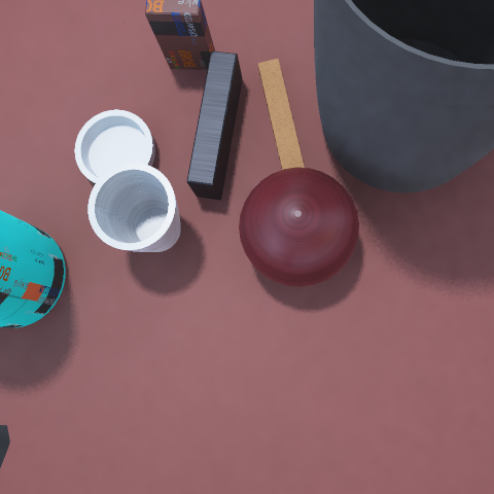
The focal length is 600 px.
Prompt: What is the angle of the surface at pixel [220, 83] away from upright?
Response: About 90°

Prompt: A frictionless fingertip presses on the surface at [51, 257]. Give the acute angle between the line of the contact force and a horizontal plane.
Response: About 0°

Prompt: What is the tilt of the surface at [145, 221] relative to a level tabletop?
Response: About 0°

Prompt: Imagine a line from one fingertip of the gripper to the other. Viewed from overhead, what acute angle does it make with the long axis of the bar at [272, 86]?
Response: About 76°

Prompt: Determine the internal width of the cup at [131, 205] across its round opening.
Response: About 4 cm

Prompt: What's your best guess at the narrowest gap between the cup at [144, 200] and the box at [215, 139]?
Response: About 1 cm

